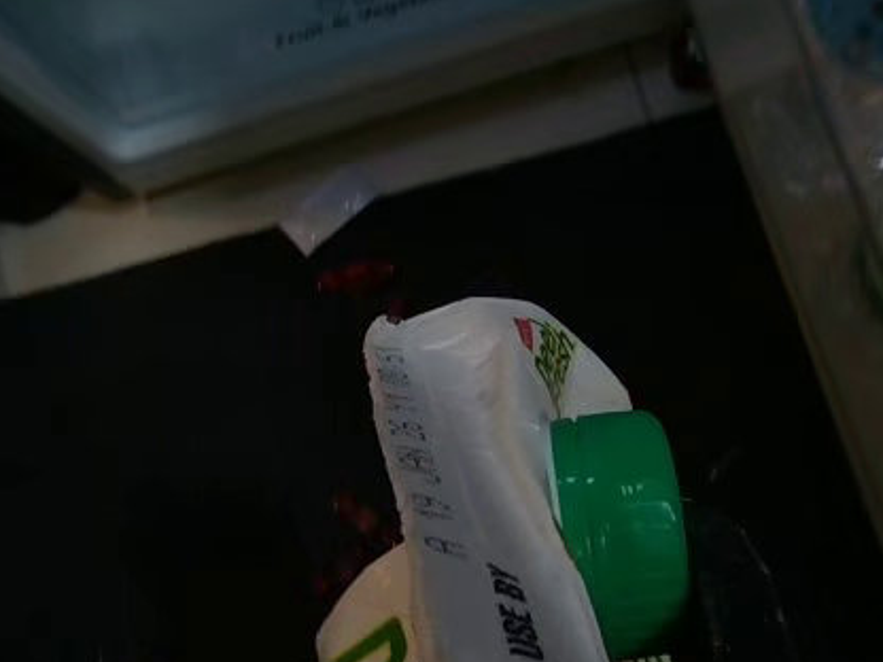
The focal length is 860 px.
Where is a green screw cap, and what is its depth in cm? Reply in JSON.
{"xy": [616, 531], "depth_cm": 8.5}
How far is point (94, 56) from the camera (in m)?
0.567
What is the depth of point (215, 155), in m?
0.644
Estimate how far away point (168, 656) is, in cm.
65.3
